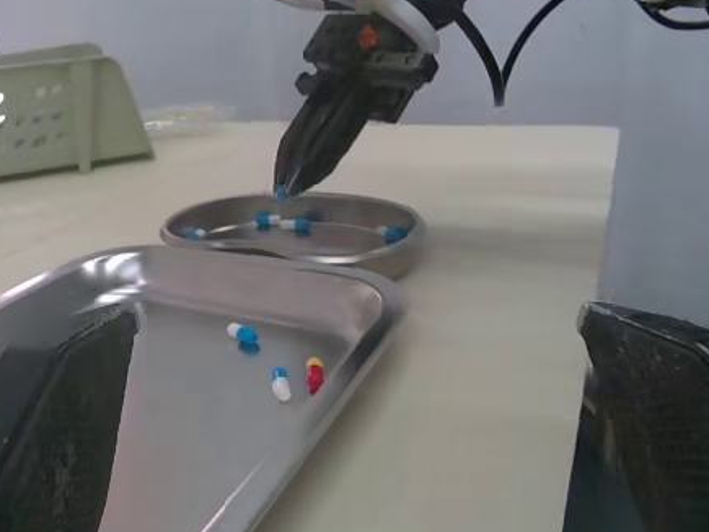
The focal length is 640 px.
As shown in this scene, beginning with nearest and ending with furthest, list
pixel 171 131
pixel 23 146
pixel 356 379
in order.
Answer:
pixel 356 379 < pixel 23 146 < pixel 171 131

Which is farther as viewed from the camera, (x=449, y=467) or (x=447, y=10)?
(x=447, y=10)

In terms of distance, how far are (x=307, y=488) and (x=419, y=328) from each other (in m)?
0.117

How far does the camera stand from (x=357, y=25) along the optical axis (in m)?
0.353

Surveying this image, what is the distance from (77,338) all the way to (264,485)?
0.440 ft

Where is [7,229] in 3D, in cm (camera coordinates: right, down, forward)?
(-28.1, -3.0, 50.0)

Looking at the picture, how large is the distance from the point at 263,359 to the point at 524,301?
0.137m

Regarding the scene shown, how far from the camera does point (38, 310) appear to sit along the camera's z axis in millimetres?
336

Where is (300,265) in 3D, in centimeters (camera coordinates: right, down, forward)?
(-2.9, 0.0, 34.3)

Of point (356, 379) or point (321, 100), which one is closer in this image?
point (356, 379)

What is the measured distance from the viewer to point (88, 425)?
79mm

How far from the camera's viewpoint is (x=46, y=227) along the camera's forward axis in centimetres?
49.7

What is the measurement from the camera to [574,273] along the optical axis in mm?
367

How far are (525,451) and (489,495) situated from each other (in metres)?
0.027

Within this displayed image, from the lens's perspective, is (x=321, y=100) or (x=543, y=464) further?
(x=321, y=100)

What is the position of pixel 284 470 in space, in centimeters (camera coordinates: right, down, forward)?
(-2.2, 6.5, 20.4)

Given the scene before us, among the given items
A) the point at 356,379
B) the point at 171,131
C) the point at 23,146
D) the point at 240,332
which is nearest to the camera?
the point at 356,379

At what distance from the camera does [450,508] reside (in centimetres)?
20.9

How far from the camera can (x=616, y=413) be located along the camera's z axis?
0.307 feet

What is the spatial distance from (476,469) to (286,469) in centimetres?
6.7

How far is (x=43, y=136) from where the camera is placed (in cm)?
62.8

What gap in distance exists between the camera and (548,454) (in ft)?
0.756

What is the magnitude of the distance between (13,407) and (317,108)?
0.331 m
